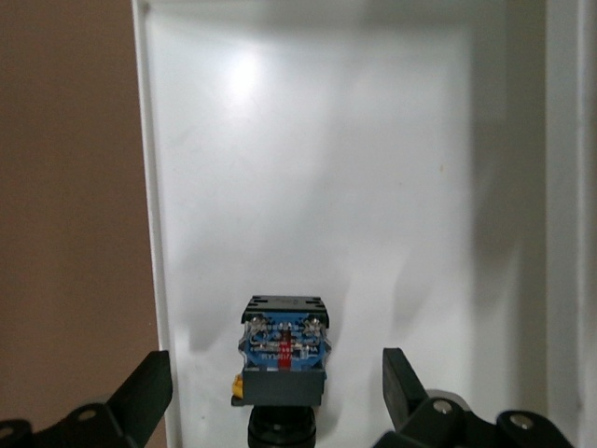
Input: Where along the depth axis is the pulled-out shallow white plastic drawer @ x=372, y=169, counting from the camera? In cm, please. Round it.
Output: 21 cm
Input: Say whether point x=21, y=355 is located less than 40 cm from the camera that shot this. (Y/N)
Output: Y
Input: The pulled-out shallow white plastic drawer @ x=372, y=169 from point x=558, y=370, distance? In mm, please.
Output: 137 mm
